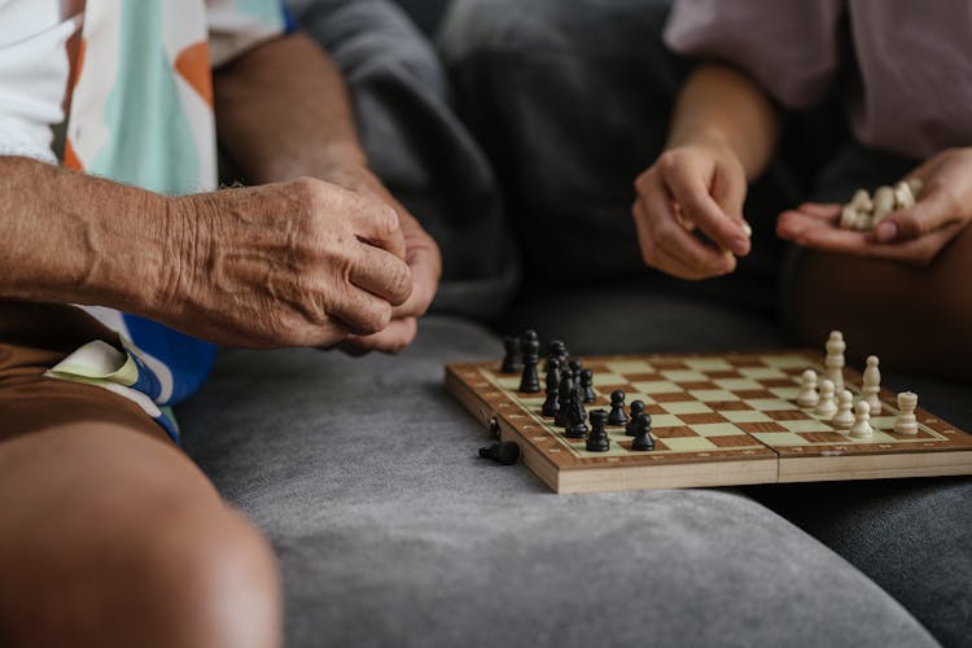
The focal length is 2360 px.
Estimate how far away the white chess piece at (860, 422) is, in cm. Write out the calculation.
Opposite edges: (865, 400), (858, 439)
True size ≈ 2.6 cm
Size in the image = √((865 − 858)² + (439 − 400)²) = 40 px
Depth = focal length × true size ÷ size in the image = 2360 × 2.6 ÷ 40 = 153.4 cm
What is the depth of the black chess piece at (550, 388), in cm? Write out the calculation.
Opposite edges: (556, 359), (548, 417)
True size ≈ 4.0 cm
Size in the image = √((556 − 548)² + (417 − 359)²) = 59 px
Depth = focal length × true size ÷ size in the image = 2360 × 4.0 ÷ 59 = 160.0 cm
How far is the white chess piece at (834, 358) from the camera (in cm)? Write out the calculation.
Opposite edges: (839, 331), (837, 393)
True size ≈ 4.5 cm
Size in the image = √((839 − 837)² + (393 − 331)²) = 62 px
Depth = focal length × true size ÷ size in the image = 2360 × 4.5 ÷ 62 = 171.3 cm
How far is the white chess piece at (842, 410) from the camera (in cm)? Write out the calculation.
Opposite edges: (849, 390), (840, 428)
True size ≈ 2.6 cm
Size in the image = √((849 − 840)² + (428 − 390)²) = 39 px
Depth = focal length × true size ÷ size in the image = 2360 × 2.6 ÷ 39 = 157.3 cm
